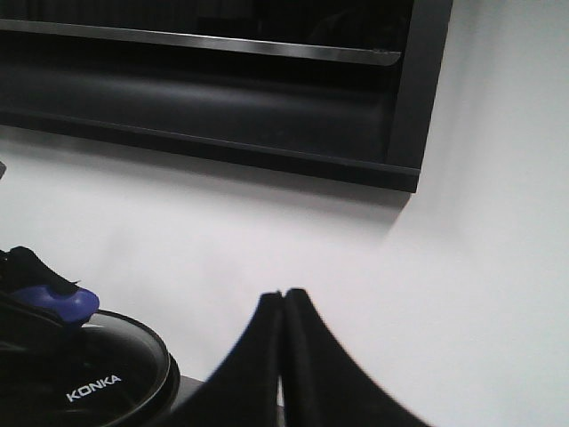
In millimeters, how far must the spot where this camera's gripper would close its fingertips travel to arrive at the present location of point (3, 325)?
248

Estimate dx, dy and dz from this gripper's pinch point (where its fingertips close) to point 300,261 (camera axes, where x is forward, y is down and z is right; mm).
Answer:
(440, 41, 15)

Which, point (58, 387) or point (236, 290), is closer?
point (58, 387)

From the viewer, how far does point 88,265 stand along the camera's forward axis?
2.099 ft

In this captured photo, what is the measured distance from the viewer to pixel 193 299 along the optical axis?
1.976 feet

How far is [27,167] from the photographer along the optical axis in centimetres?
64.8

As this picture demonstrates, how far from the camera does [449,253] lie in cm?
51.0

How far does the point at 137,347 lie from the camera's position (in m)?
0.365

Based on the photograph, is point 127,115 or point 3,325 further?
point 127,115

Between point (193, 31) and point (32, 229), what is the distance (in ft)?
1.260

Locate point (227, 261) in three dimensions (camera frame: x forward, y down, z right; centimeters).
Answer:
(58.3, 7.6, -8.2)

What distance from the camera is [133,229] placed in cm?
61.4

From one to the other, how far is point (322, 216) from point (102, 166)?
0.320 m

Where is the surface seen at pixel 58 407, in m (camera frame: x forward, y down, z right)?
(0.278, 0.129, -0.146)

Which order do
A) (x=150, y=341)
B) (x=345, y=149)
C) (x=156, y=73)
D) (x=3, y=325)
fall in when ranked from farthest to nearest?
1. (x=156, y=73)
2. (x=345, y=149)
3. (x=150, y=341)
4. (x=3, y=325)

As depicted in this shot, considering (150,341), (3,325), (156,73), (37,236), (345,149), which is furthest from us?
(37,236)

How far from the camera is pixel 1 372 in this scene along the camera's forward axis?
0.953 feet

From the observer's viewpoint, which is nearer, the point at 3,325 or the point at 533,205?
the point at 3,325

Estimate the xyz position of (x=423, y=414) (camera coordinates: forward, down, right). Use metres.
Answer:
(0.539, 0.257, 0.166)

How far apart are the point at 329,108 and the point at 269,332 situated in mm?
432

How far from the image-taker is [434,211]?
0.508m

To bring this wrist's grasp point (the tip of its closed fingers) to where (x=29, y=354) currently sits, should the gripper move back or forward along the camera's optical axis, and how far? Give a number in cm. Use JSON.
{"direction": "forward", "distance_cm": 18.1}

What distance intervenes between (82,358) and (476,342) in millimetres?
421

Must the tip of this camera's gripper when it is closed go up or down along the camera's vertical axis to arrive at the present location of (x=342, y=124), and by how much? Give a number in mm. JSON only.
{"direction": "up", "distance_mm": 121}

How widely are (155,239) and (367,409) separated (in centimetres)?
57.9

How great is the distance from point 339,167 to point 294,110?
0.295 ft

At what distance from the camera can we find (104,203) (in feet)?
2.042
